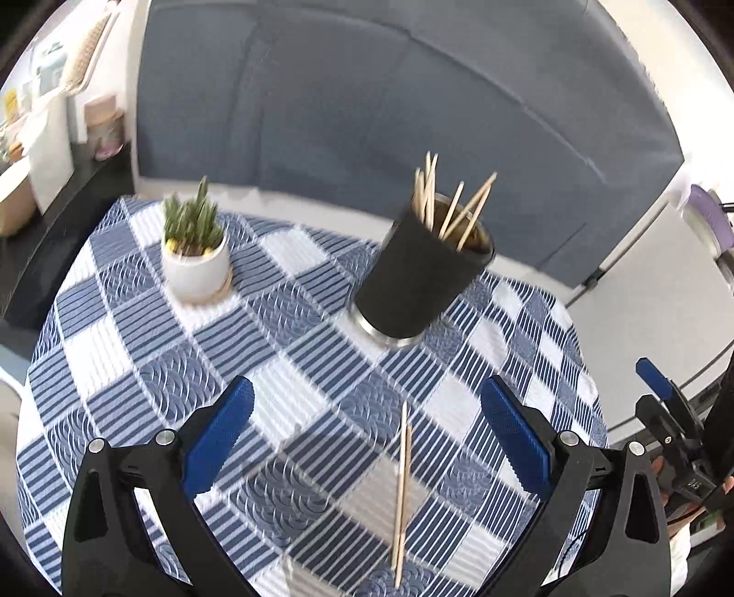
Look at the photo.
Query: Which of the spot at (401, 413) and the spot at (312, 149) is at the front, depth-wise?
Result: the spot at (401, 413)
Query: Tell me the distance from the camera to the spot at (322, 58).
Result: 25.9 cm
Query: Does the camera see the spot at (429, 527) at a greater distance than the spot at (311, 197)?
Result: nope
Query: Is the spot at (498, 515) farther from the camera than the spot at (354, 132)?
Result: nope
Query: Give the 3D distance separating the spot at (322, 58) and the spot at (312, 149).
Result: 14.3 cm
